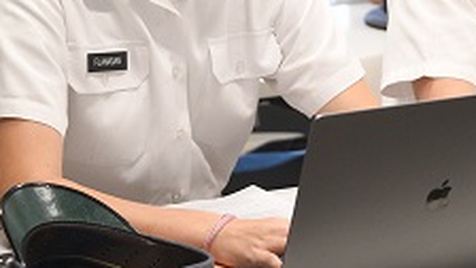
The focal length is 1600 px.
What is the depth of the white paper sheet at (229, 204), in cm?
235.5
